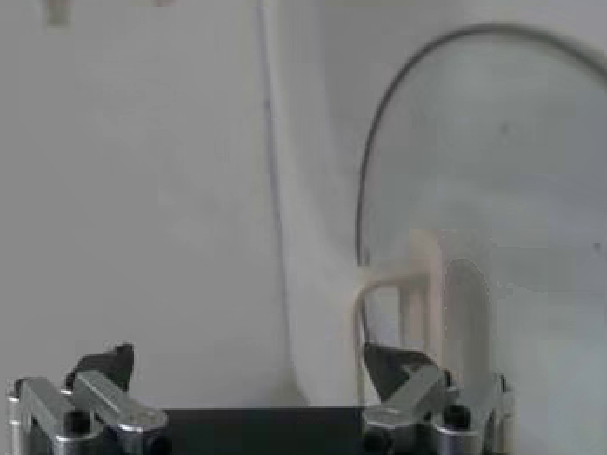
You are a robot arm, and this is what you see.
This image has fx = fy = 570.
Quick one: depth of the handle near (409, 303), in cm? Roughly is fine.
36 cm or so.
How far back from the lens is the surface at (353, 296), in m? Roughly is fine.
Somewhere near 0.46 m.
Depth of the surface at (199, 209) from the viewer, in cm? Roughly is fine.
63 cm from the camera.
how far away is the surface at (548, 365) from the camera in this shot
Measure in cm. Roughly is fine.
Maybe 25 cm.
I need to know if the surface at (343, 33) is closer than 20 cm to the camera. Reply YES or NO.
NO
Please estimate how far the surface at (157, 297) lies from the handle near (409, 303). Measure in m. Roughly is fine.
About 0.36 m.
